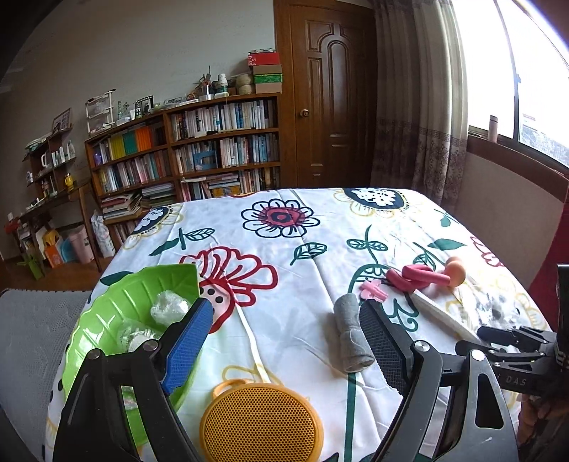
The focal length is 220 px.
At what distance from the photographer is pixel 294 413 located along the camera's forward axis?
91 mm

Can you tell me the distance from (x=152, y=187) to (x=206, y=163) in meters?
0.47

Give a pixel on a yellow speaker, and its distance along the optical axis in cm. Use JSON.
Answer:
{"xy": [261, 423], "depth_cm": 8.6}

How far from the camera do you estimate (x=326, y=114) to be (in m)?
1.56

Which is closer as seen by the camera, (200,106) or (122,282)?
(122,282)

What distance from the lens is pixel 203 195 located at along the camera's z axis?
1565 millimetres

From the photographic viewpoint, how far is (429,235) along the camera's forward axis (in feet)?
1.20

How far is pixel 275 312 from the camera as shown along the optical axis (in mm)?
247

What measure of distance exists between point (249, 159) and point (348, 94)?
101.9 centimetres

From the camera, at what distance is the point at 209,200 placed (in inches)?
20.50

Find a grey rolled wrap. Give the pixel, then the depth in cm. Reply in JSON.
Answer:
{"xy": [350, 338], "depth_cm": 18.9}

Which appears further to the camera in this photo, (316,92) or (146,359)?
(316,92)

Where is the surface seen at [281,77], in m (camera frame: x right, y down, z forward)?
(-0.026, -1.136, 1.211)

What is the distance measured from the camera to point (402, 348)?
0.07 m

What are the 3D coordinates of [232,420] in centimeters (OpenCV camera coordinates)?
(-2.9, 9.7, 8.6)

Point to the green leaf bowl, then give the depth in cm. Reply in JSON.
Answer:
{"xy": [117, 306], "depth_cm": 21.4}

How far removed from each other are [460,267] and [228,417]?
1.082 ft

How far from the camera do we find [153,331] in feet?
0.67

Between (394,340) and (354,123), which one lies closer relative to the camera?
(394,340)

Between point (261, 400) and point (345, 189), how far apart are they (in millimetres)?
523
